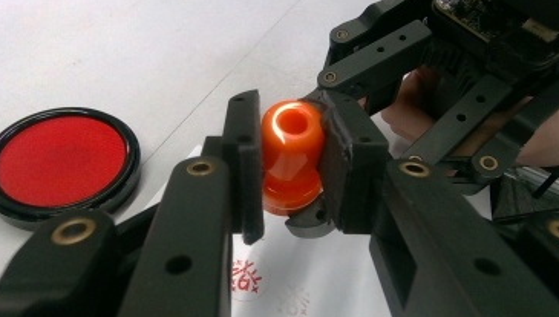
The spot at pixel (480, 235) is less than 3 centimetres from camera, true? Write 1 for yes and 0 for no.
0
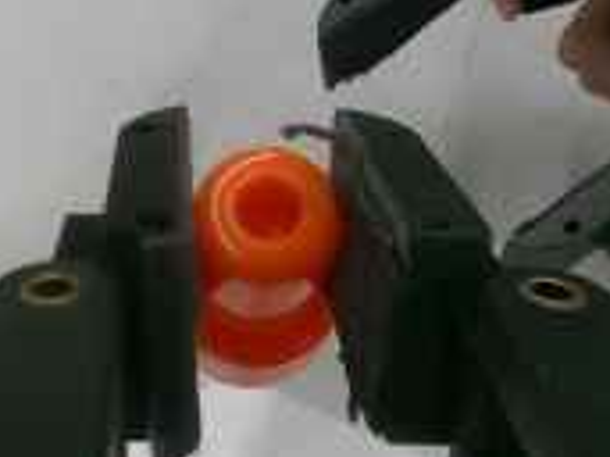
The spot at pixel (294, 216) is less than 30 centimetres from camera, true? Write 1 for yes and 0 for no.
1
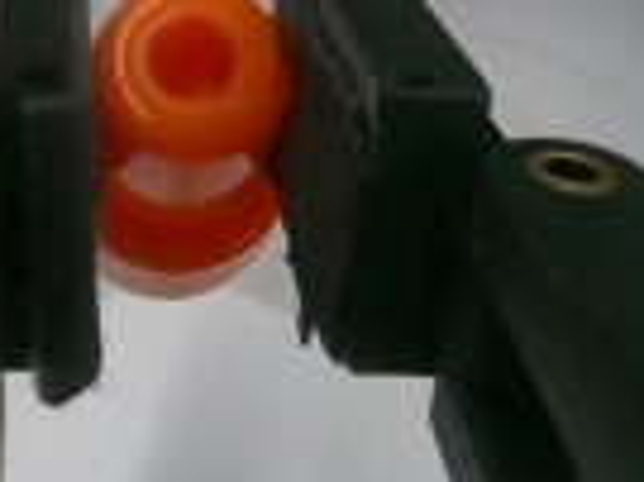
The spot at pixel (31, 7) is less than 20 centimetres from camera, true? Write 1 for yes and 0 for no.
1
